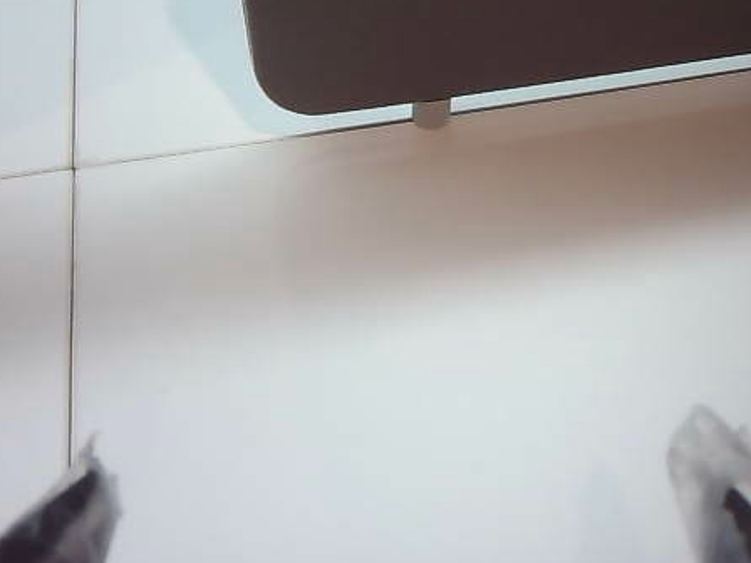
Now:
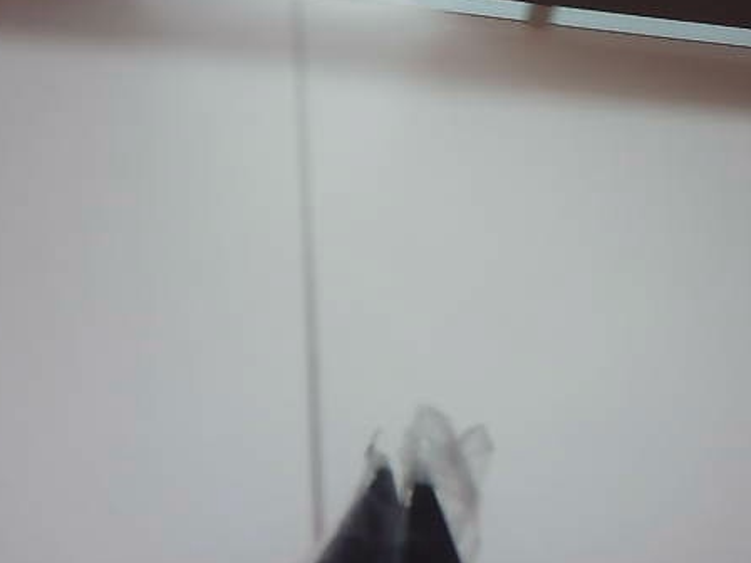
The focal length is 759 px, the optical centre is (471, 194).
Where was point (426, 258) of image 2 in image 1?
out of view
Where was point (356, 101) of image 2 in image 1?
[165, 404]
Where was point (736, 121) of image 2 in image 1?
[721, 245]
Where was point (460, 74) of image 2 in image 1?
[326, 276]
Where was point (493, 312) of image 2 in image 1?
out of view
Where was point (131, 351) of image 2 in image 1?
out of view
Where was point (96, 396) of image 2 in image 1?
out of view
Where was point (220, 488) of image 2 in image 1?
out of view
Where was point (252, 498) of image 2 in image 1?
out of view
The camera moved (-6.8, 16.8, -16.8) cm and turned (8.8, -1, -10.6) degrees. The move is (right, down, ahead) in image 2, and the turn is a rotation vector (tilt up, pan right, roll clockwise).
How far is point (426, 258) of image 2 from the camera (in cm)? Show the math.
Match in image 1: out of view, so can't triangulate
Depth: about 36.4 cm
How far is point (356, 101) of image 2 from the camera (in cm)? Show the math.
Match in image 1: (165, 404)
Lens distortion: small
Without the rotation = (165, 404) rotated by (-8.8, 1, 10.6) degrees = (120, 470)
Parallax in y = 470 - 101 = 369 px
Pixels from centre = 470 - 194 = 276 px
Depth = (focal length * move down - pixels from centre * move ahead) / parallax = (759 * 16.8 - 276 * (-16.8)) / 369 = (12751.2 - (-4636.8)) / 369 = 17388 / 369 = 47.1 cm
